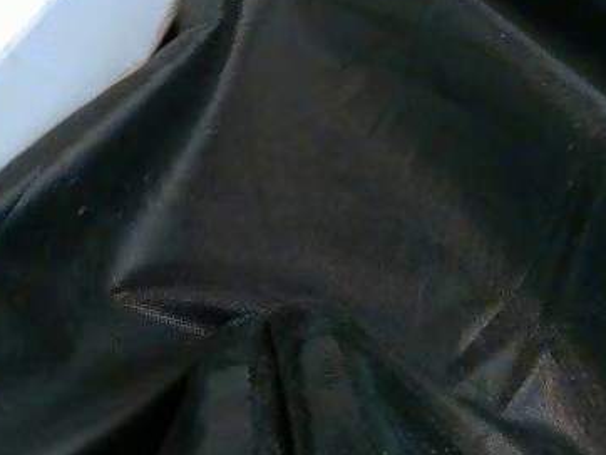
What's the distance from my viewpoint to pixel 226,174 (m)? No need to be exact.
About 0.13 m.
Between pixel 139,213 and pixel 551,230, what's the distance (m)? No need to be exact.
About 0.06 m.
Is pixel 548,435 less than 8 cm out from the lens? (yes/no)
No.
